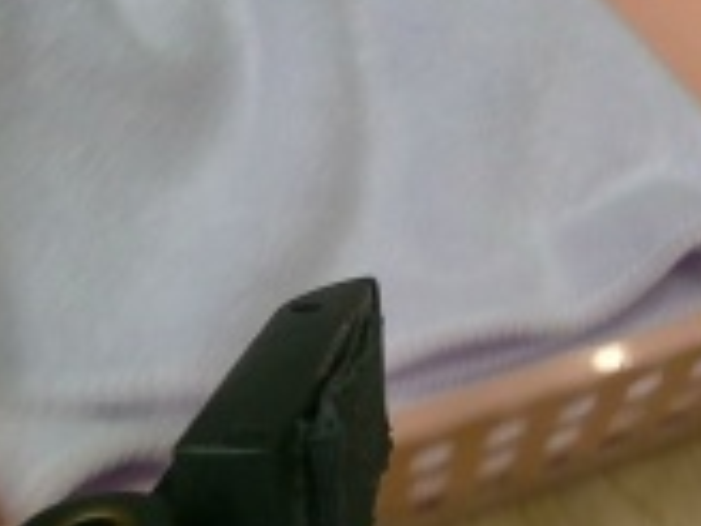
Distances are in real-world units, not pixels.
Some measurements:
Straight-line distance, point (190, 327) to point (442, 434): 7.0 cm.
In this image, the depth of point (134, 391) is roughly 19.6 cm.
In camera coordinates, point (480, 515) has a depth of 22.0 cm.
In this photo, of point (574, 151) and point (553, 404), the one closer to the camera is point (553, 404).
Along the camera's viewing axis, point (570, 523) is 21.8 cm out.
